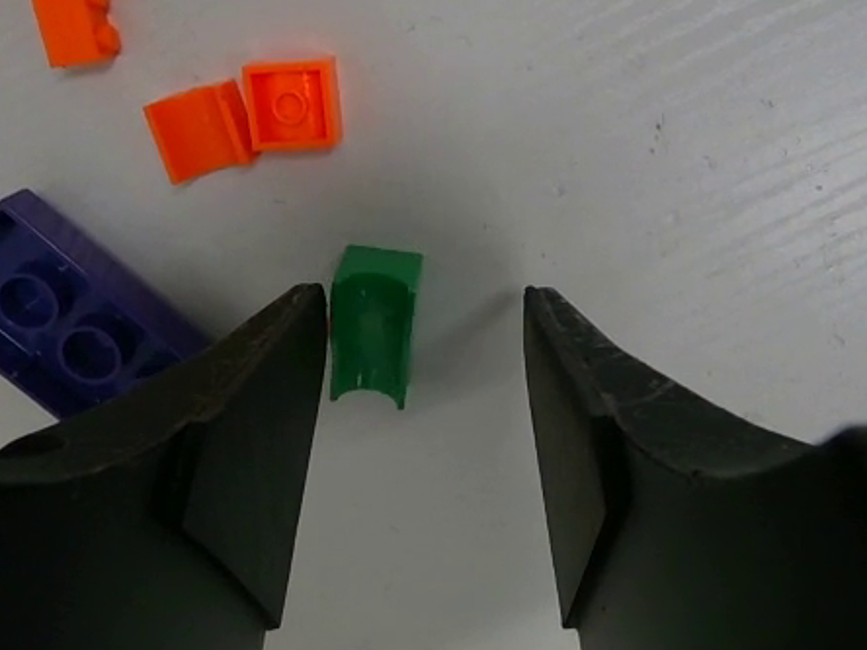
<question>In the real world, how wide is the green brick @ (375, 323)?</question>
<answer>It measures about 16 mm.</answer>
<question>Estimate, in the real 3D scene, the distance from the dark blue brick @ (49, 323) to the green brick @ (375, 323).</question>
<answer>My estimate is 65 mm.</answer>
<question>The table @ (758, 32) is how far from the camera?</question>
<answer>140 mm or so.</answer>
